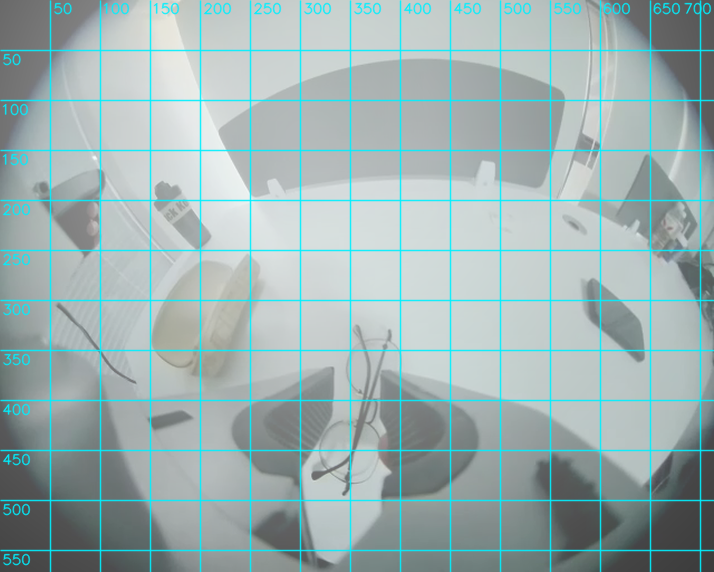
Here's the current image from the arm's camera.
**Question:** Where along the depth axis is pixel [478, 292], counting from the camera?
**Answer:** 157 millimeters.

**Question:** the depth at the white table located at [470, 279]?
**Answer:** 167 millimeters.

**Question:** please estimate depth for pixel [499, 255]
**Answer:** 179 millimeters.

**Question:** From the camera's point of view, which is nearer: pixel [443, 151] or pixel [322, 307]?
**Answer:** Pixel [322, 307].

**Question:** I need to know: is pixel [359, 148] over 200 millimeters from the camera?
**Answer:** Yes.

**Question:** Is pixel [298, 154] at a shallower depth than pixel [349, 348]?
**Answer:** No.

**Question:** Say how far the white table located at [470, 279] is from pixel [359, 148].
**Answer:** 339 millimeters.

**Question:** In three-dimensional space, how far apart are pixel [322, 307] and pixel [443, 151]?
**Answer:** 374 millimeters.

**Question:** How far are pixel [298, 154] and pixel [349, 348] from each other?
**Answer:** 430 millimeters.

